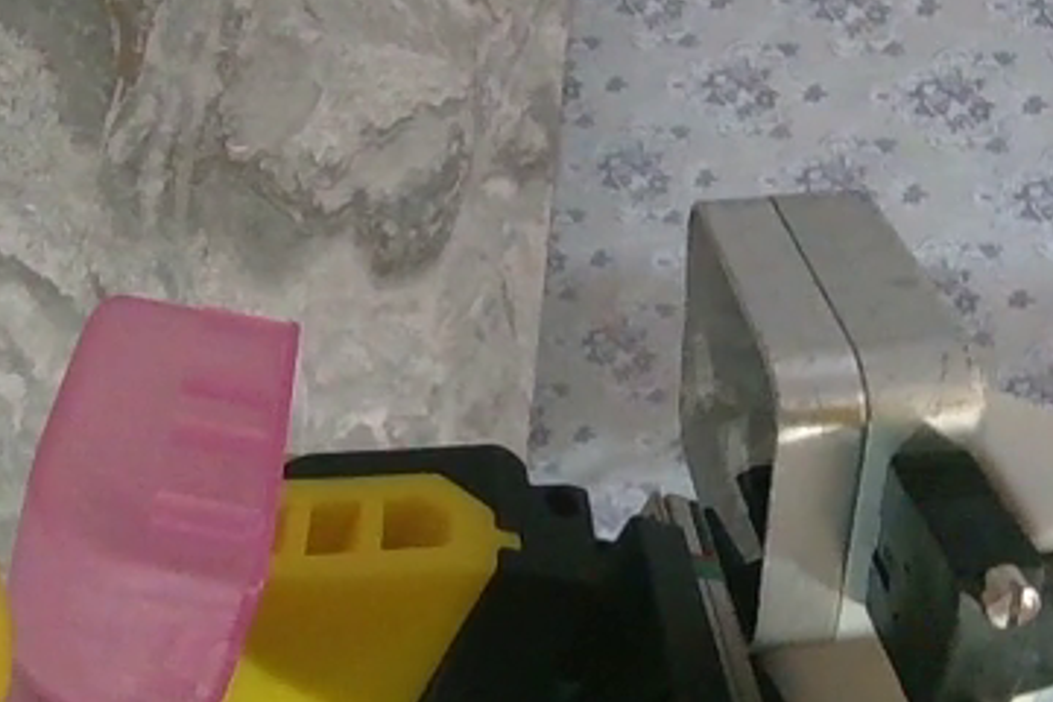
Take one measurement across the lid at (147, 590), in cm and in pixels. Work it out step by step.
Real size ≈ 2.1 cm
Opposite edges: (13, 563), (251, 611)
Size in pixels = √((251 − 13)² + (611 − 563)²) = 243 px
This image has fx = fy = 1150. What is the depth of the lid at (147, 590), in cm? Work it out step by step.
Distance from the camera = focal length × real size ÷ size in pixels = 1150 × 2.1 ÷ 243 = 9.9 cm
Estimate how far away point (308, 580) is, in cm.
15.9
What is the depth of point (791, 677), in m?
0.15
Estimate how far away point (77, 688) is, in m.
0.10
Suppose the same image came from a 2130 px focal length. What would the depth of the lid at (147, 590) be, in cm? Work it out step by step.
Distance from the camera = focal length × real size ÷ size in pixels = 2130 × 2.1 ÷ 243 = 18.4 cm
